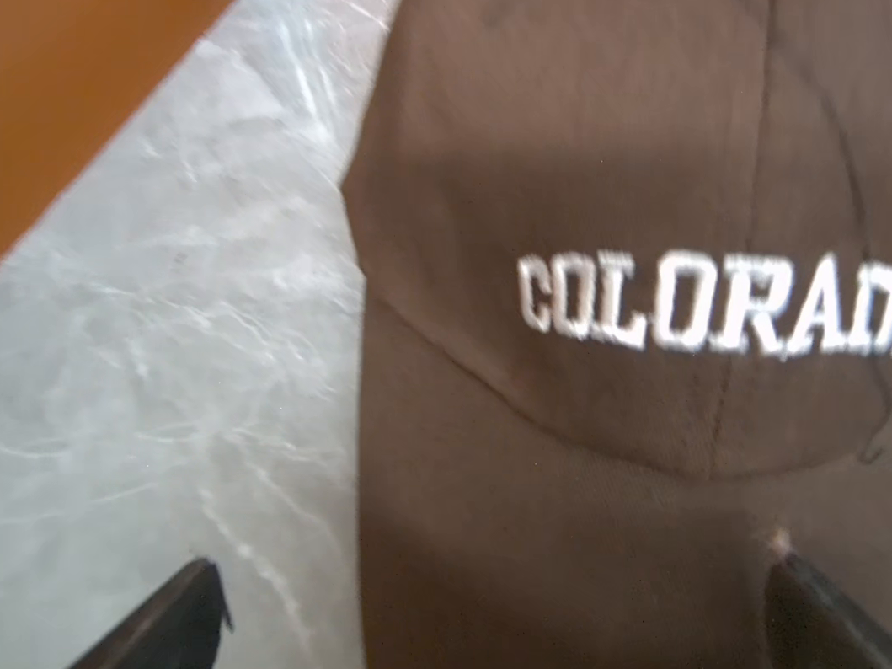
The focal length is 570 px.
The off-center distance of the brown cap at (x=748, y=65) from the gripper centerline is 4 cm right.
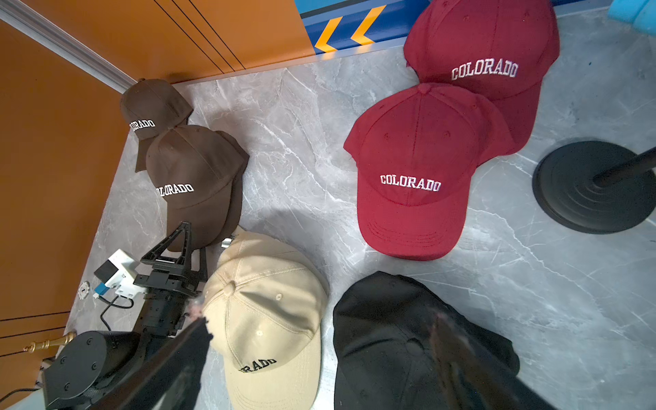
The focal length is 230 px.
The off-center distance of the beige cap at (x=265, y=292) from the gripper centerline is 8 cm left.
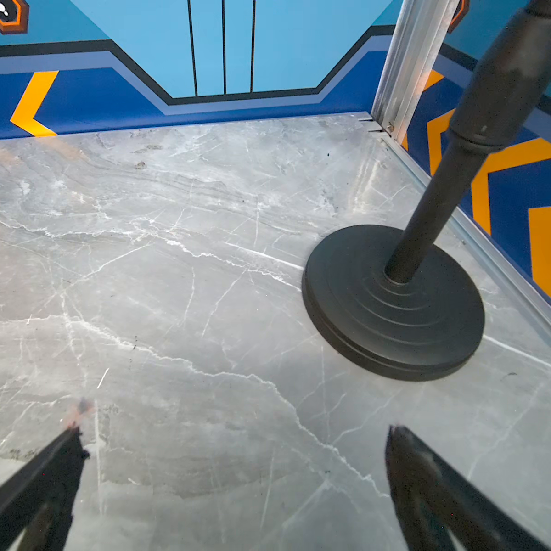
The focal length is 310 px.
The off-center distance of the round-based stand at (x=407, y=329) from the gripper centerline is 10 cm right.
